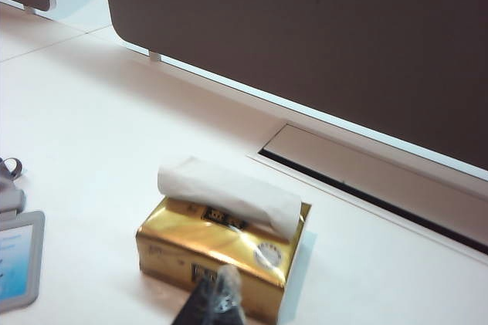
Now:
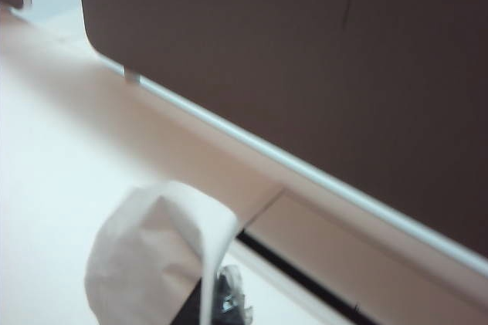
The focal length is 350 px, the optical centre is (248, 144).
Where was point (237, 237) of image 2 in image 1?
[258, 153]
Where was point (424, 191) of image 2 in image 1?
[382, 107]
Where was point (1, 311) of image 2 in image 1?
[124, 202]
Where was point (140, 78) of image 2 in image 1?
[162, 56]
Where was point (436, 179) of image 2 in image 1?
[389, 97]
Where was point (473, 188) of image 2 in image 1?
[412, 99]
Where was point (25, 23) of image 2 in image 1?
[50, 21]
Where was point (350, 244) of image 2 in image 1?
[336, 150]
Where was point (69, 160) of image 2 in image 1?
[131, 118]
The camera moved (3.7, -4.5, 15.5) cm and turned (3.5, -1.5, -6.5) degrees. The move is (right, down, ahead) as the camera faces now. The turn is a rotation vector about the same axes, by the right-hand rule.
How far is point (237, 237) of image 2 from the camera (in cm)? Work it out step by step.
Same point in image 1: (258, 153)
Lens distortion: small
Corrected for the turn = (258, 153) rotated by (-3.5, 1.5, 6.5) degrees = (265, 176)
Disparity in y = 176 - 237 = -61 px
Pixels from centre = 176 - 144 = 32 px
Depth = (focal length · move down - pixels from centre · move ahead) / disparity = (350 · (-4.5) - 32 · 15.5) / (-61) = (-1575 - 496) / (-61) = -2071 / (-61) = 34.0 cm
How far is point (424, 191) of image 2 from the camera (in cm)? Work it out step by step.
Same point in image 1: (382, 107)
Lens distortion: small
Corrected for the turn = (382, 107) rotated by (-3.5, 1.5, 6.5) degrees = (394, 144)
Disparity in y = 144 - 191 = -47 px
Pixels from centre = 144 - 144 = 0 px
Depth = (focal length · move down - pixels from centre · move ahead) / disparity = (350 · (-4.5) - 0 · 15.5) / (-47) = (-1575 - 0) / (-47) = -1575 / (-47) = 33.5 cm
